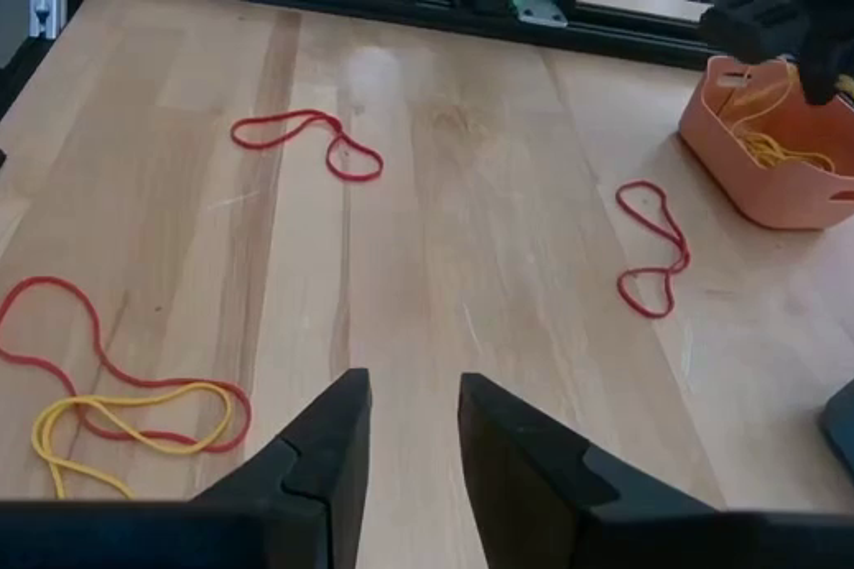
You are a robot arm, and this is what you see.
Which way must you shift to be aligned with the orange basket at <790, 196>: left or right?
right
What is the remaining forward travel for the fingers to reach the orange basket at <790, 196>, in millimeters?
284mm
